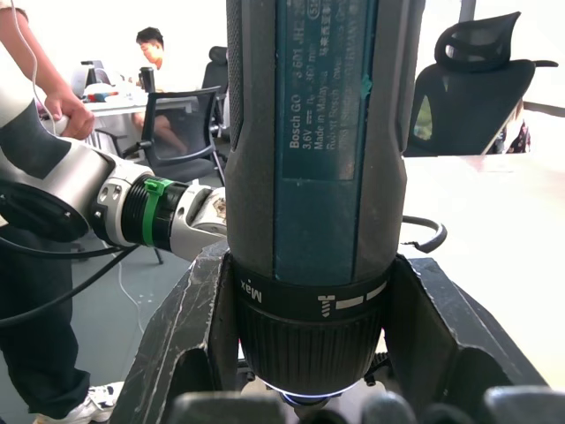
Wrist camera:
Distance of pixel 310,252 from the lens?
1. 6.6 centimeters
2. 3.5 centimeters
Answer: 1
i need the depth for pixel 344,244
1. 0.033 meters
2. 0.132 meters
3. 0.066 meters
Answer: 3
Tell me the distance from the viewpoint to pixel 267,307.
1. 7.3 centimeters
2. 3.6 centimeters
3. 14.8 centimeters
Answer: 1
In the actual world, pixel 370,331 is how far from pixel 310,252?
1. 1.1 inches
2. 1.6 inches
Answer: 1
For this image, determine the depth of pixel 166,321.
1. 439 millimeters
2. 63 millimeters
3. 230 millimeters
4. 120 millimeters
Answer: 2
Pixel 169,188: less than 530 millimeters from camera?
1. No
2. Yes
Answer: 2
